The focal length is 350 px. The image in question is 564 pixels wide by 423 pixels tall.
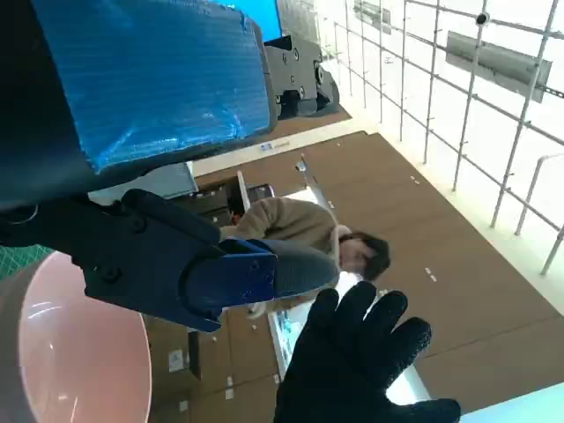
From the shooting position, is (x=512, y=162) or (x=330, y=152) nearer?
(x=512, y=162)

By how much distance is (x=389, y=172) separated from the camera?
326.6 cm

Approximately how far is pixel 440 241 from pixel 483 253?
0.293m

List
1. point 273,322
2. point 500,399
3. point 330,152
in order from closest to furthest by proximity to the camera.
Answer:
point 500,399
point 273,322
point 330,152

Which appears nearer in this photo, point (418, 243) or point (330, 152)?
point (418, 243)

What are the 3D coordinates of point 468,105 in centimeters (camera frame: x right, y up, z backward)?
(162.5, 93.9, -296.9)

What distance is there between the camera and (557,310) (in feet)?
6.733

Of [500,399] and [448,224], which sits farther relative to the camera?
[448,224]

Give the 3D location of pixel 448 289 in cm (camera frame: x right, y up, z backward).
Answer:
(111.0, -50.0, -226.8)

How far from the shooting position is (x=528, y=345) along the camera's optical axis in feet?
6.318

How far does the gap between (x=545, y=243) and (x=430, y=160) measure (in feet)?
4.448

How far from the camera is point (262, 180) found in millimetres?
3650

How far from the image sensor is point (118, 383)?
14.56 inches

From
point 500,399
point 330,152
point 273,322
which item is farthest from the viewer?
point 330,152

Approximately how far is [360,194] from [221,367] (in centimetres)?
183.1

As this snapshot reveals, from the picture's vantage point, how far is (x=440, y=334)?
81.04 inches

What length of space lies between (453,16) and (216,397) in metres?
3.456

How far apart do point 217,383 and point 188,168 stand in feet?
5.395

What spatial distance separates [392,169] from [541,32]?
4.761 feet

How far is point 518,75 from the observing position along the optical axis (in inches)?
96.49

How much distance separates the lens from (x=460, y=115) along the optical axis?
3.120 m

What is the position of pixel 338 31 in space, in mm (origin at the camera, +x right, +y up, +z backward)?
(810, 2549, -4796)

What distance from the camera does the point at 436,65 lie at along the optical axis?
3240mm
